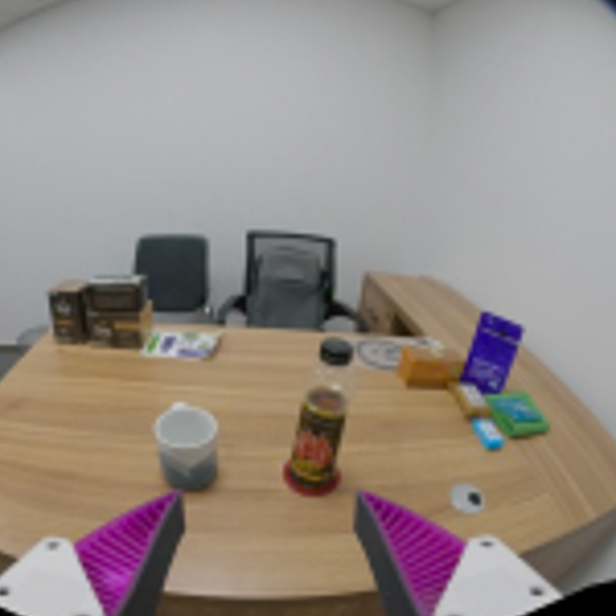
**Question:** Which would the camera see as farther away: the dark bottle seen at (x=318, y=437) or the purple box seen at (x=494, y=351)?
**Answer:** Between the dark bottle seen at (x=318, y=437) and the purple box seen at (x=494, y=351), the more distant from the lens is the purple box.

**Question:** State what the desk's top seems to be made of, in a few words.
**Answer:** wood or wood laminate

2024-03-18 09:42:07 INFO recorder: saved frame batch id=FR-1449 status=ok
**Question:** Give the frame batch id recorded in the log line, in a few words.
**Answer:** FR-1449

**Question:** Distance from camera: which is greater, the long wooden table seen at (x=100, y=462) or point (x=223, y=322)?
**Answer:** Of the long wooden table seen at (x=100, y=462) and point (x=223, y=322), the more distant from the viewpoint is point (x=223, y=322).

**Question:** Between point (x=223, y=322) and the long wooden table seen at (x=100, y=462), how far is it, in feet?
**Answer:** The distance separating the long wooden table seen at (x=100, y=462) and point (x=223, y=322) is roughly 3.3 feet.

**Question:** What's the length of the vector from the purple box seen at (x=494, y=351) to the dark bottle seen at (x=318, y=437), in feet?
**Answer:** The actual distance between the purple box seen at (x=494, y=351) and the dark bottle seen at (x=318, y=437) is close to 1.9 feet.

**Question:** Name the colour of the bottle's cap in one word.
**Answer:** black

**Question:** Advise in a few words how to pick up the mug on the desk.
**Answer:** keep it upright, grip gently

